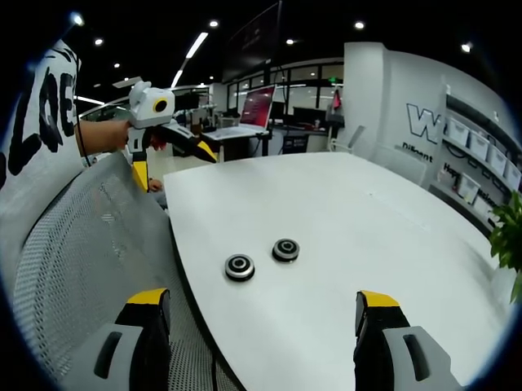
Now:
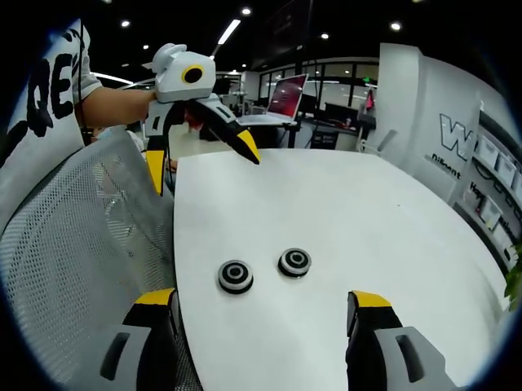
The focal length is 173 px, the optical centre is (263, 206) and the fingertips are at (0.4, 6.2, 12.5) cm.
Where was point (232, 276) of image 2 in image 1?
[237, 266]
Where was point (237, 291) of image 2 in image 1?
[243, 278]
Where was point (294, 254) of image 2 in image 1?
[284, 243]
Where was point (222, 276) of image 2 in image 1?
[228, 268]
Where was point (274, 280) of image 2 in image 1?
[271, 266]
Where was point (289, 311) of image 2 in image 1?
[288, 289]
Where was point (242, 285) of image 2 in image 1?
[246, 273]
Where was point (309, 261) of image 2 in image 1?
[297, 247]
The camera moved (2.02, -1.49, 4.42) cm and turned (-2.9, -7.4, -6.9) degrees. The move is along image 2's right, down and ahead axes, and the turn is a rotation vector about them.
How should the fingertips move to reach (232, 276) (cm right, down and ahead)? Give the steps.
In image 1: (237, 266)
Lens distortion: too large to triangulate
Depth by eye ≈ 18.7 cm
Right of the camera ≈ -3.5 cm
Down from the camera ≈ 8.1 cm
From the fingertips = (right, down, depth) - fingertips = (-3.5, 8.1, 18.7) - (0.4, 6.2, 12.5) = (-3.9, 1.9, 6.2) cm
If I closed now, would that point be between the fingertips? no
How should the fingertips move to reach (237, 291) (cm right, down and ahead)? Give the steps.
In image 1: (243, 278)
Lens distortion: too large to triangulate
Depth by eye ≈ 18.1 cm
Right of the camera ≈ -2.9 cm
Down from the camera ≈ 9.8 cm
From the fingertips = (right, down, depth) - fingertips = (-2.9, 9.8, 18.1) - (0.4, 6.2, 12.5) = (-3.3, 3.6, 5.6) cm
If I closed now, would that point be between the fingertips? no
